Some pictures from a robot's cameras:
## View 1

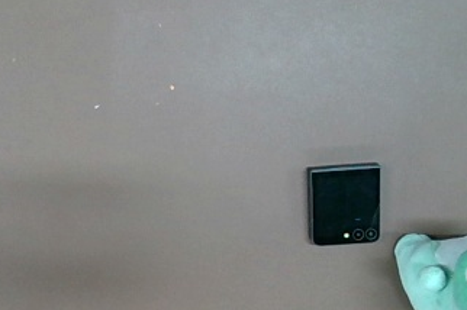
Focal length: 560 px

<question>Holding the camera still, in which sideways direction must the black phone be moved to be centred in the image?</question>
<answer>left</answer>
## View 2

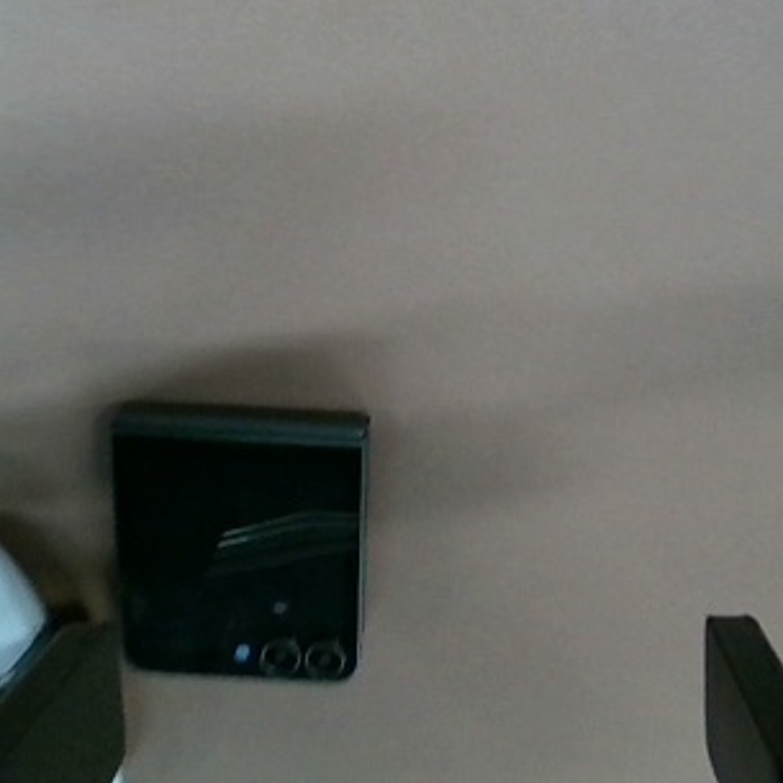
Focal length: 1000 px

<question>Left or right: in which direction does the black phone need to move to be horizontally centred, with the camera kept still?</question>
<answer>right</answer>
